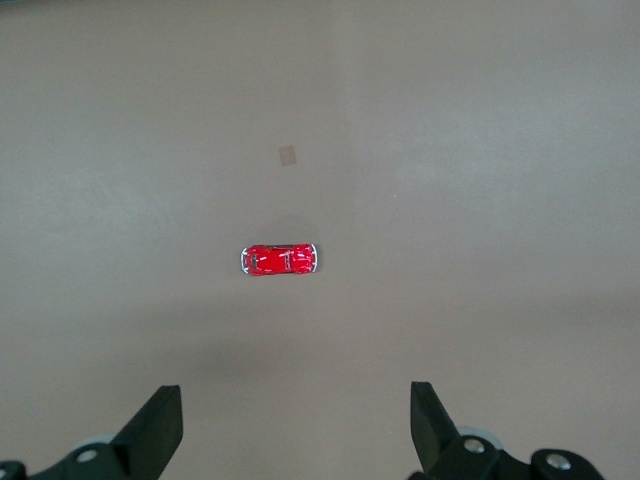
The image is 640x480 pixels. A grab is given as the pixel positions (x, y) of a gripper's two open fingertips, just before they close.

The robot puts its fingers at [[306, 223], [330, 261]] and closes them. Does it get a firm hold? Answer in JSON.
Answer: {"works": false, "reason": "misses"}

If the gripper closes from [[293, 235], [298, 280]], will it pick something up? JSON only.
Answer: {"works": true}

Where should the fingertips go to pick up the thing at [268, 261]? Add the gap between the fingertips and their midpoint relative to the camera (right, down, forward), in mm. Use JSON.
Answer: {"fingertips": [[279, 239], [282, 279]], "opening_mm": 61, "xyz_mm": [-65, 24, 601]}

